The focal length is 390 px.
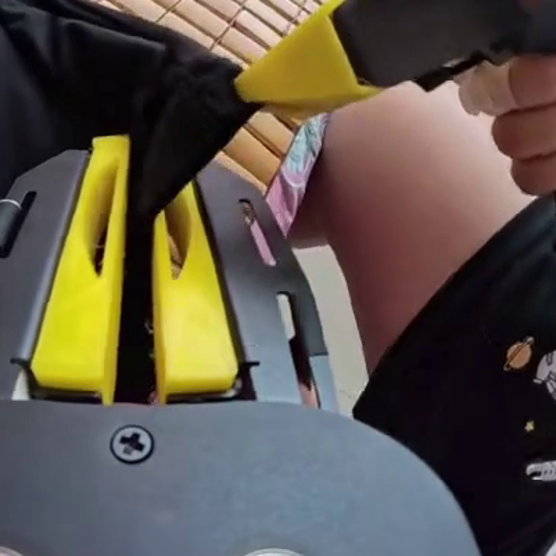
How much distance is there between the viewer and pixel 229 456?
5.6cm

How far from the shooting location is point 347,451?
0.202 ft

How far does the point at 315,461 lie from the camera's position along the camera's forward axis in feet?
0.194

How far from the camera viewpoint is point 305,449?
0.060 meters

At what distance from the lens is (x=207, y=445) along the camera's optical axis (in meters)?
0.056

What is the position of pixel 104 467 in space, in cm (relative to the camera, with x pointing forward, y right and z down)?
(5.0, -2.1, 2.8)

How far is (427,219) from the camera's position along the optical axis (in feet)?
0.838

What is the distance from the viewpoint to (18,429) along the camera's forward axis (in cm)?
4.8

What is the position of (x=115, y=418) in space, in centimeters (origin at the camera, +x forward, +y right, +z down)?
(5.4, -2.2, 2.2)

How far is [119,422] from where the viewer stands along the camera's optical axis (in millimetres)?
54

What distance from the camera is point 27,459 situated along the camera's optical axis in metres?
0.046

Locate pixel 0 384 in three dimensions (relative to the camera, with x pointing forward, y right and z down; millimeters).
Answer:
(55, -43, 21)
